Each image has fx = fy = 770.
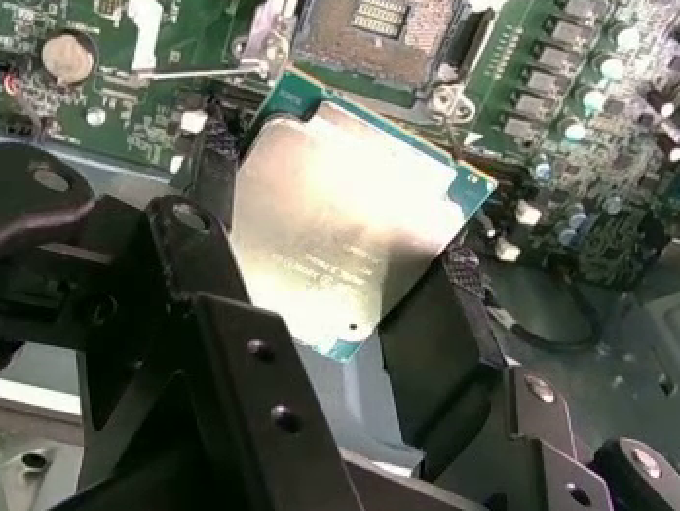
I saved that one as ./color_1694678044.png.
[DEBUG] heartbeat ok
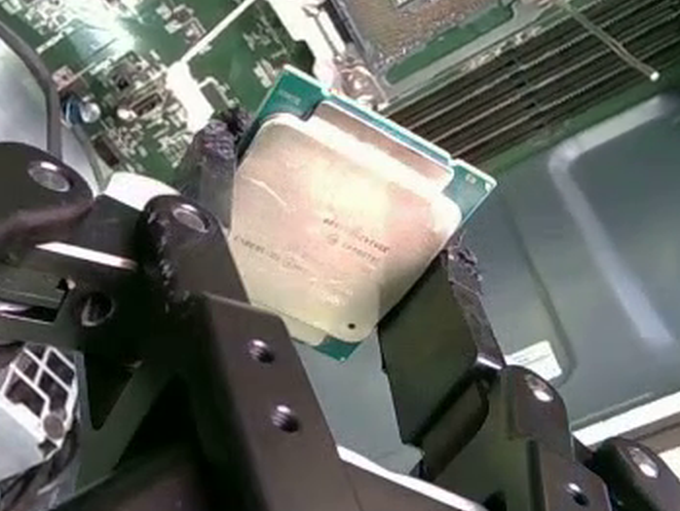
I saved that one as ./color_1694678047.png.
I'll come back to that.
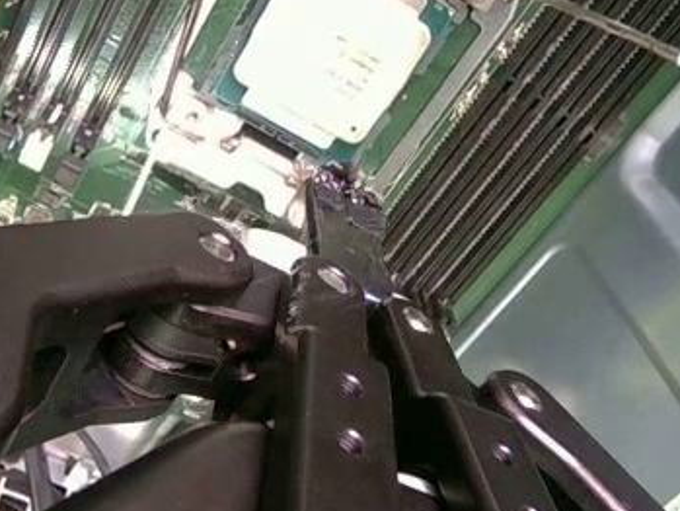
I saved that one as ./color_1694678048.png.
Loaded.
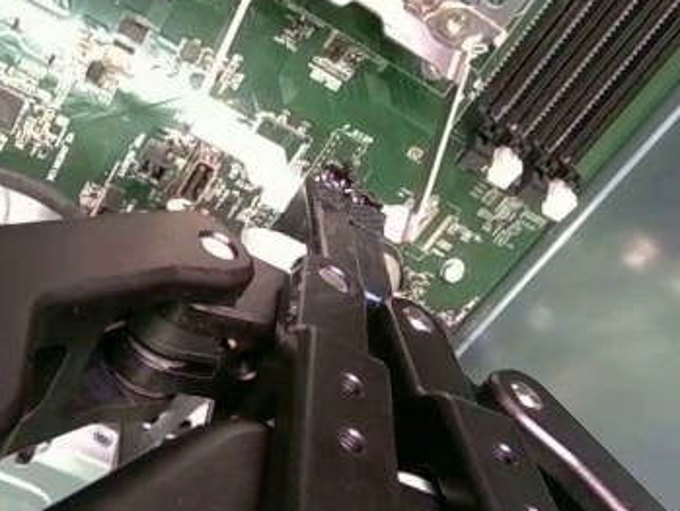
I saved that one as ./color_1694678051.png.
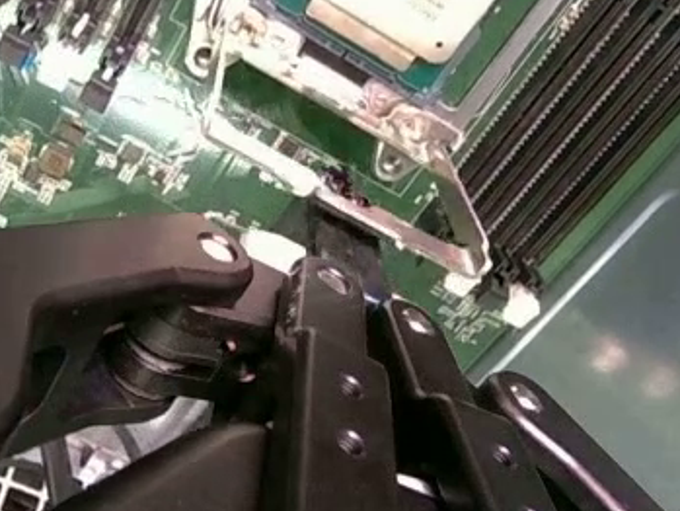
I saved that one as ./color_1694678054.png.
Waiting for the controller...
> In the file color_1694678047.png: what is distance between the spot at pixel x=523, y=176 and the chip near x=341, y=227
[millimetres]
194 millimetres
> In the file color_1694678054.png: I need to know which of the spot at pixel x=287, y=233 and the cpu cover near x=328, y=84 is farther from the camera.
the cpu cover near x=328, y=84
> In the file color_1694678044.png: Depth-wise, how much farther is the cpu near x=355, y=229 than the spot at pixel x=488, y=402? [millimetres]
28 millimetres
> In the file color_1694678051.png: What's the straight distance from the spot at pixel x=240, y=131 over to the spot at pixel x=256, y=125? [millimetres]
5 millimetres
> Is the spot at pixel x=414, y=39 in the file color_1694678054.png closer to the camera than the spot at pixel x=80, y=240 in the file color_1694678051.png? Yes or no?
no
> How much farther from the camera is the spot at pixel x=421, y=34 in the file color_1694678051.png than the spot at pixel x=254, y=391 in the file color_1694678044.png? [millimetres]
125 millimetres
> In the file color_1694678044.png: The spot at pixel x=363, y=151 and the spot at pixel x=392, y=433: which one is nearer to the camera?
the spot at pixel x=363, y=151
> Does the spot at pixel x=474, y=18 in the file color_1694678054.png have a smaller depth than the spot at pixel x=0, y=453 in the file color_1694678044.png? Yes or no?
yes
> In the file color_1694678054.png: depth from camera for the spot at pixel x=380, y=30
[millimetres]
181 millimetres
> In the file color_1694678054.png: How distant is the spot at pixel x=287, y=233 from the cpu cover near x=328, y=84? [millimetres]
46 millimetres
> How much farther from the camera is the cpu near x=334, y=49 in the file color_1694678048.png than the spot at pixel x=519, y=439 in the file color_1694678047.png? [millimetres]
99 millimetres
